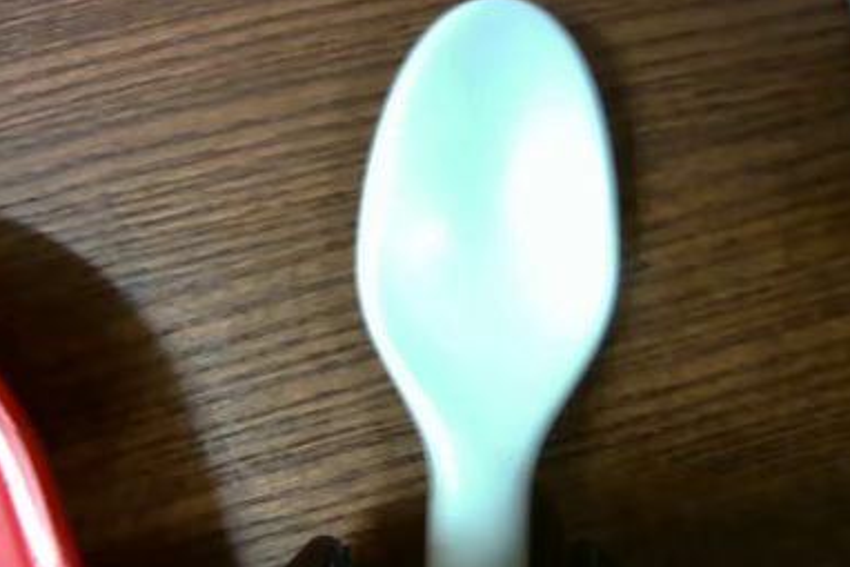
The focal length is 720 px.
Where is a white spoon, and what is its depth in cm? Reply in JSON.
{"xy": [486, 267], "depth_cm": 9.3}
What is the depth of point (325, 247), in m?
0.102
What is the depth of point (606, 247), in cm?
9.3
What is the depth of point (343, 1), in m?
0.103
